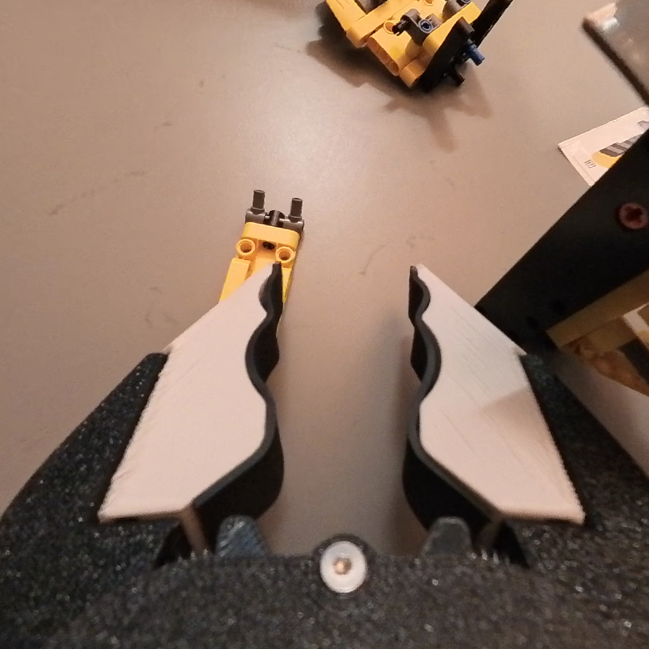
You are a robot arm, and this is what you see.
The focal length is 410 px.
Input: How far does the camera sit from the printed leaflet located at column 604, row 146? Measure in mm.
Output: 203 mm
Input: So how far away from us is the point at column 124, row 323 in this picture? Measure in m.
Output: 0.166 m
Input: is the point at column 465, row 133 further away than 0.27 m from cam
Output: no
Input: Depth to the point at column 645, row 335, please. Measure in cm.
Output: 12.2 cm
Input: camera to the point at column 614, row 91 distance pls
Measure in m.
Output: 0.216 m
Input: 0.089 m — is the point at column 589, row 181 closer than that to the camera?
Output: no
